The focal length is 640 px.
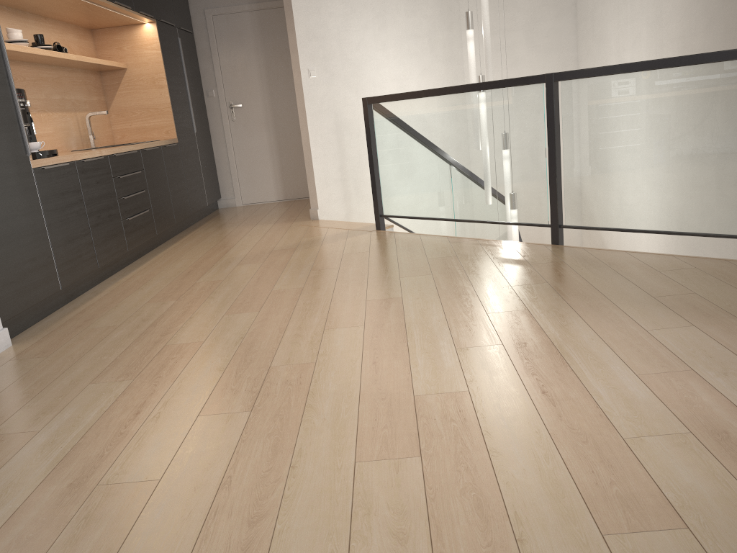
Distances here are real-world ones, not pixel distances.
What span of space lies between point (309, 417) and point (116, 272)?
2.99 metres

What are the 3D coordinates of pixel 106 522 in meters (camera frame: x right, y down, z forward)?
(-0.65, 0.61, 1.59)

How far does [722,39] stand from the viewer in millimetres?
4007

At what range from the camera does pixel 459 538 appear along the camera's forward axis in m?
1.39

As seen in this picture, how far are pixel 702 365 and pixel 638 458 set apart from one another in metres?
0.64

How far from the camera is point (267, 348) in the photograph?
8.76 ft

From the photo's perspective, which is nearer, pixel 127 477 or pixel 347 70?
pixel 127 477

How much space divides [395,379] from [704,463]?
3.26 feet

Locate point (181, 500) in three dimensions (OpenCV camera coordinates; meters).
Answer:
(-0.48, 0.58, 1.65)

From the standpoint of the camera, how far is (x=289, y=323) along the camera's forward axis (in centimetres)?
297

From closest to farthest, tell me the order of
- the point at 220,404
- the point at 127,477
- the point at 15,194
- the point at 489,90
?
the point at 127,477
the point at 220,404
the point at 15,194
the point at 489,90

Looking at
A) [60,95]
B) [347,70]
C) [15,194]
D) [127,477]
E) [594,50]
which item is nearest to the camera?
[127,477]

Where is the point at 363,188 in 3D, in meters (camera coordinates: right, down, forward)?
(-0.04, -0.84, 6.11)

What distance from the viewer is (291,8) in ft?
17.5

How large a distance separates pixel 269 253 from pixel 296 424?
269 cm

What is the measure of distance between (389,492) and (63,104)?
15.5 feet

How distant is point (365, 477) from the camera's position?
1660mm

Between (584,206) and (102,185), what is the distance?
10.2 feet

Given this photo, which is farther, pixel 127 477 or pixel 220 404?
pixel 220 404

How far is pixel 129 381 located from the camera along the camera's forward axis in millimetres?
2481

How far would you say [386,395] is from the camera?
211 centimetres

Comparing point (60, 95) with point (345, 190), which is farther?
point (345, 190)

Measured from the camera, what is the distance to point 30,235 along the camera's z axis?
340cm
